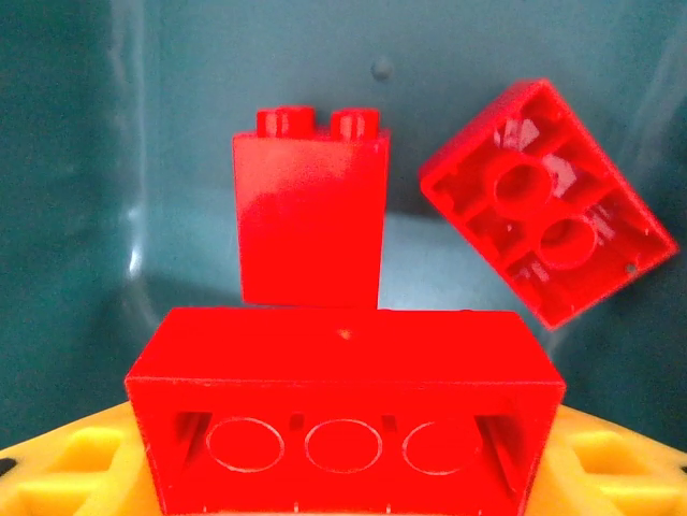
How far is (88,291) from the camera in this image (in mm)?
123

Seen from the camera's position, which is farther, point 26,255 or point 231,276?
point 231,276

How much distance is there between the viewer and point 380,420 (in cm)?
6.2

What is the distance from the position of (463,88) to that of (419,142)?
1.6 cm

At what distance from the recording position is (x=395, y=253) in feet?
0.40

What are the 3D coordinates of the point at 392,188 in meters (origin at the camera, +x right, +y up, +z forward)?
(0.015, 0.019, 0.115)

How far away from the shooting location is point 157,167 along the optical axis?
0.12 meters

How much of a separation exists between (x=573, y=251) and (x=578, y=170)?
1.9 centimetres

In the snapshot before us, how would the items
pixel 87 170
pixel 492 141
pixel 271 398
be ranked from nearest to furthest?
pixel 271 398, pixel 492 141, pixel 87 170

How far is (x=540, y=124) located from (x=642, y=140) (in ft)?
0.11

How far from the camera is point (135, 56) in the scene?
109 millimetres

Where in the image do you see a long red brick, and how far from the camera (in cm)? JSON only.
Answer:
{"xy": [344, 407], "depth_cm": 6.0}

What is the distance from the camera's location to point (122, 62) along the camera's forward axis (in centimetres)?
10.9

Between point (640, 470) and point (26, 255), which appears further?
point (26, 255)

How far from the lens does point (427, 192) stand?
0.09 meters

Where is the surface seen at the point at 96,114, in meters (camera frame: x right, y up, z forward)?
(-0.064, 0.038, 0.110)

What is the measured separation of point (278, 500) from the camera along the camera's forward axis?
0.07m

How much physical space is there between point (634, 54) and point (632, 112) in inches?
0.50
